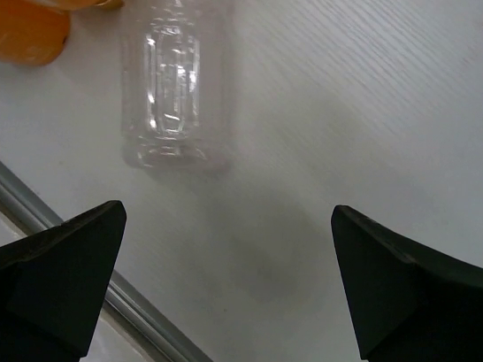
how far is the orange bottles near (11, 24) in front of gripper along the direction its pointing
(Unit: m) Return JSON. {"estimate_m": 0.110}
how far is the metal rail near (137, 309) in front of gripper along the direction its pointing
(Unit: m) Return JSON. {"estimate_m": 0.010}
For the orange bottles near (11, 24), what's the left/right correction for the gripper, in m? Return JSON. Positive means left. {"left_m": 0.127}
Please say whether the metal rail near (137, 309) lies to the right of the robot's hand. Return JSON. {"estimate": false}
